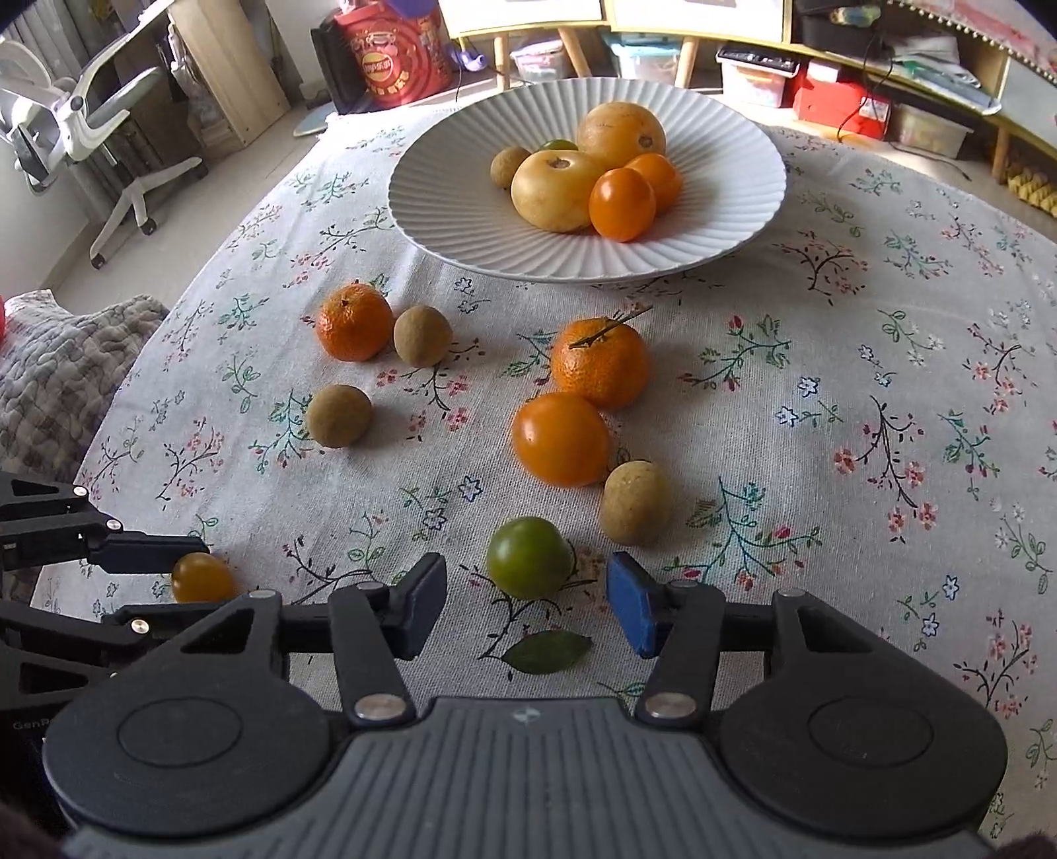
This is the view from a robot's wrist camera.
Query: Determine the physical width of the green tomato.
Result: approximately 2.7 cm
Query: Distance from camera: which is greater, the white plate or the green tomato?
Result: the white plate
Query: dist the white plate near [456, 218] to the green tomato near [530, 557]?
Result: approximately 17.0 cm
